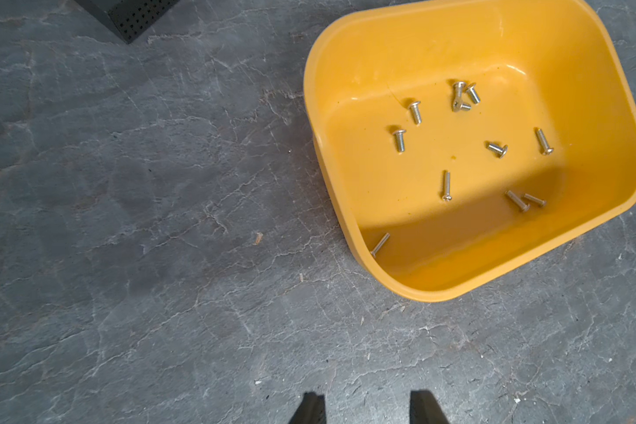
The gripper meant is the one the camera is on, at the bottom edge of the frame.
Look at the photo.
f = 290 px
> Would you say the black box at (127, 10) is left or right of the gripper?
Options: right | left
left
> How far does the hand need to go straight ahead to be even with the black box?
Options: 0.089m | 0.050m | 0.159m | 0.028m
0.159m
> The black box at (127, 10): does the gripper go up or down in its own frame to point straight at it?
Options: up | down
up
